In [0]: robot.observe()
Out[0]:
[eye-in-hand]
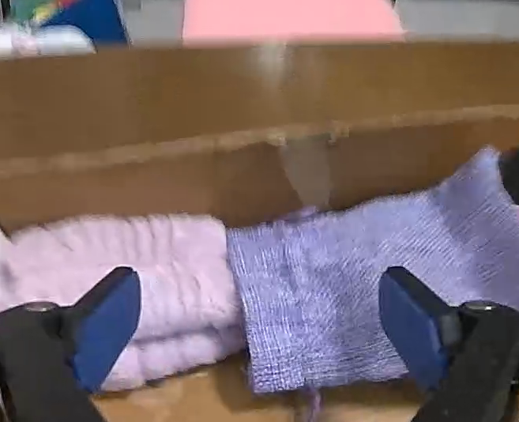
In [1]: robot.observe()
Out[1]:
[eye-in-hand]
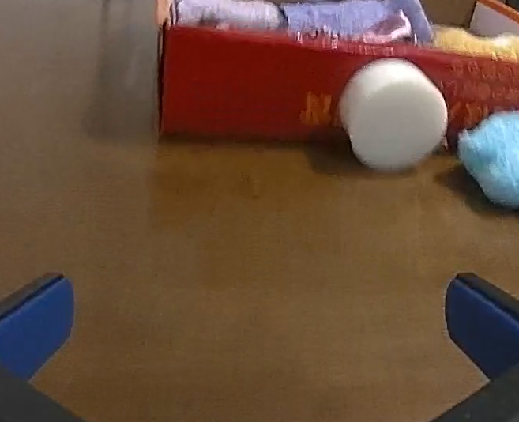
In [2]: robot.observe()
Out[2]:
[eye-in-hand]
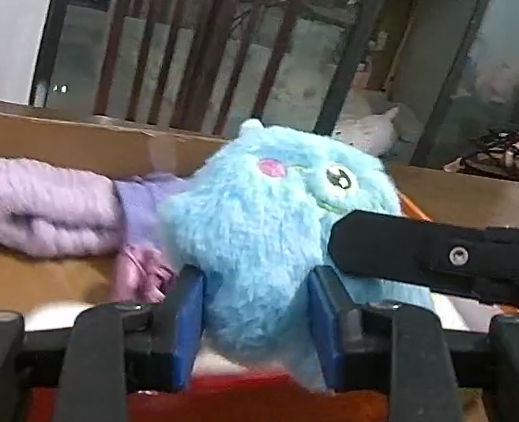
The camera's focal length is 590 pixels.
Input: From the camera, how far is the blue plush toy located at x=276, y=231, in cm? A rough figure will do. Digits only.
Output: 15
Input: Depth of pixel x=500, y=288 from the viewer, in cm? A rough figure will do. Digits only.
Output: 14
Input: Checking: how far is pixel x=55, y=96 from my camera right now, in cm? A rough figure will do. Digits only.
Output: 195
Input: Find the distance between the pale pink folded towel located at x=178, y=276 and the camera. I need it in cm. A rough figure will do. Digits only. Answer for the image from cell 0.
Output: 23
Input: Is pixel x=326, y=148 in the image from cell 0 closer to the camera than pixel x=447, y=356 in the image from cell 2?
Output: no
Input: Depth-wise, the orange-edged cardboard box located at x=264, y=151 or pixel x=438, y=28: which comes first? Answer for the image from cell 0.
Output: orange-edged cardboard box located at x=264, y=151
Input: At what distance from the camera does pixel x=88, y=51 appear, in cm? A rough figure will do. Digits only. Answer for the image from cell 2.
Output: 191
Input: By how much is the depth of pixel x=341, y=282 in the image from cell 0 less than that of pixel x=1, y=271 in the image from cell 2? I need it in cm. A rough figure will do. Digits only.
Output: 10
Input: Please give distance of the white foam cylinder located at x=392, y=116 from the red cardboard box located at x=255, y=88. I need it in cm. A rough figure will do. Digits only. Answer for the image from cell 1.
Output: 8
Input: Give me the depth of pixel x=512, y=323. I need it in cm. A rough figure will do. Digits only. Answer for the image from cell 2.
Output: 10
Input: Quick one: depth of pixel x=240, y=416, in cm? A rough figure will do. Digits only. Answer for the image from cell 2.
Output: 25
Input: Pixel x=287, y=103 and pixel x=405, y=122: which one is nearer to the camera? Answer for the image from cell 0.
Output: pixel x=405, y=122
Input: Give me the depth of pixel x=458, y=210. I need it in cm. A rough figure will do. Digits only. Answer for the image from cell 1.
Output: 31
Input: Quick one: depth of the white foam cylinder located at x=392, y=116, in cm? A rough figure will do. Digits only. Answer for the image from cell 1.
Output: 32
